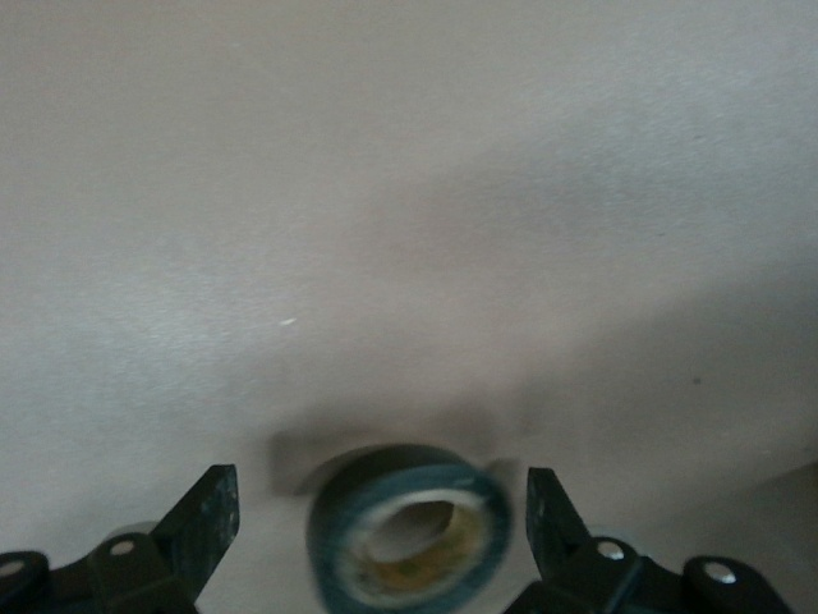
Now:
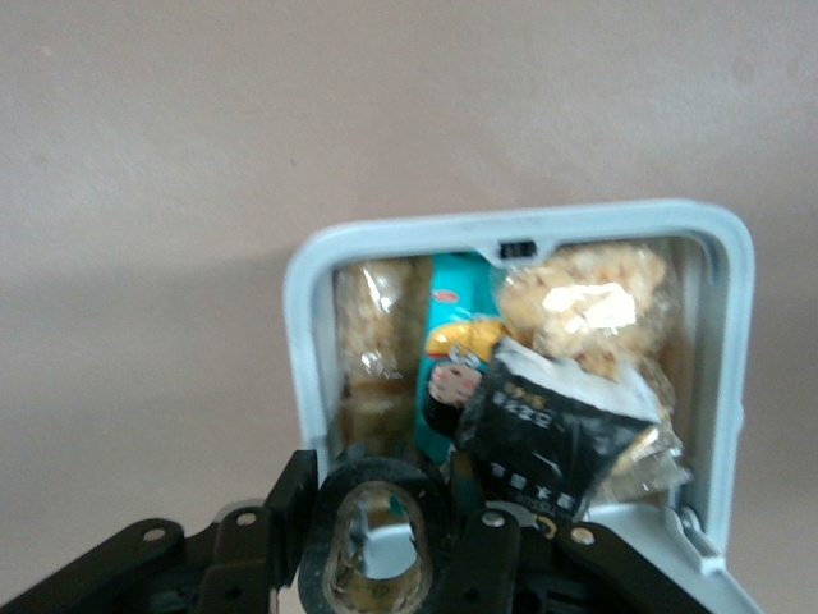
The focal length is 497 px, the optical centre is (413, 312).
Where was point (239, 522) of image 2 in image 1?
on the gripper
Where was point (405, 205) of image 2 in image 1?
out of view
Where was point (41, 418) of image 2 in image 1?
out of view
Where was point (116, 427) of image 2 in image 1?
out of view
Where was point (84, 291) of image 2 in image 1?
out of view
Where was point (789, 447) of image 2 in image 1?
out of view
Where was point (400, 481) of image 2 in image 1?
moved
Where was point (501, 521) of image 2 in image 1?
on the gripper
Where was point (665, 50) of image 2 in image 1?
out of view
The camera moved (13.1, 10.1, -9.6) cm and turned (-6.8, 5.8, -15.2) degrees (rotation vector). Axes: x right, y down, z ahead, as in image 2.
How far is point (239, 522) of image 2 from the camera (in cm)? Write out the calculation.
Match in image 1: it moves with the camera, so can't triangulate
Depth by eye ≈ 11.5 cm
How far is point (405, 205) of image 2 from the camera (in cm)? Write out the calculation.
Match in image 1: out of view, so can't triangulate
Depth by eye ≈ 26.5 cm
